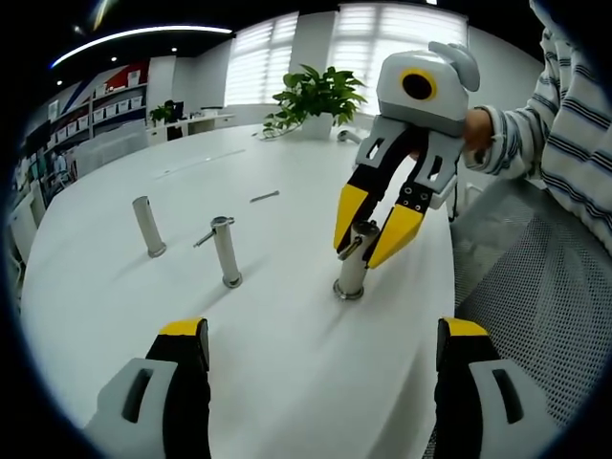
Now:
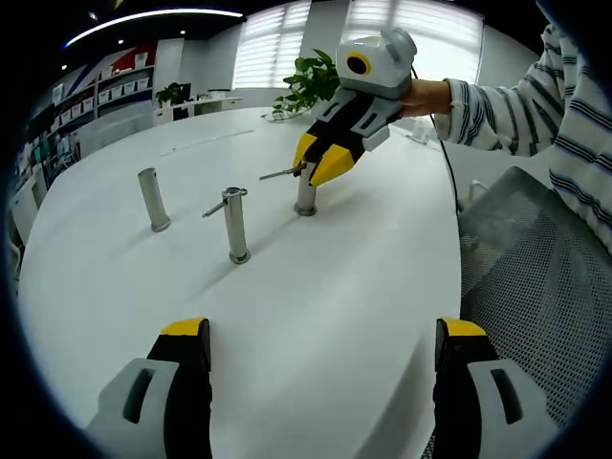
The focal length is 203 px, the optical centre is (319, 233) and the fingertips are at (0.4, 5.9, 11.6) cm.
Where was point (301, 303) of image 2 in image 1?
[293, 322]
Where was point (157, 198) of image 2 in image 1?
[152, 226]
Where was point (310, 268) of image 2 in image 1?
[301, 288]
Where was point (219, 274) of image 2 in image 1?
[213, 298]
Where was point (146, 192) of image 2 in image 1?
[141, 220]
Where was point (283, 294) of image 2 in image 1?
[275, 314]
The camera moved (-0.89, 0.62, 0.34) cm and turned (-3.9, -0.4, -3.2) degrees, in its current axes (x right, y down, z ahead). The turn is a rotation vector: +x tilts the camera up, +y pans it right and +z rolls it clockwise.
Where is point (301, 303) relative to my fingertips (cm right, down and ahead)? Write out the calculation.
In image 1: (293, 322)
Lens distortion: too large to triangulate
Estimated depth ≈ 14.3 cm
Right of the camera ≈ -1.3 cm
Down from the camera ≈ 5.1 cm
Offset = (right, down, depth) − fingertips = (-1.3, 5.1, 14.3) − (0.4, 5.9, 11.6) = (-1.7, -0.8, 2.7) cm
Between the fingers? no
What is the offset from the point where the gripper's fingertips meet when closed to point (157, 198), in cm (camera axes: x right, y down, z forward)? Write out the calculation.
In image 1: (152, 226)
Lens distortion: too large to triangulate
Estimated depth ≈ 15.4 cm
Right of the camera ≈ -16.2 cm
Down from the camera ≈ -3.5 cm
Offset = (right, down, depth) − fingertips = (-16.2, -3.5, 15.4) − (0.4, 5.9, 11.6) = (-16.6, -9.4, 3.8) cm
Between the fingers? no
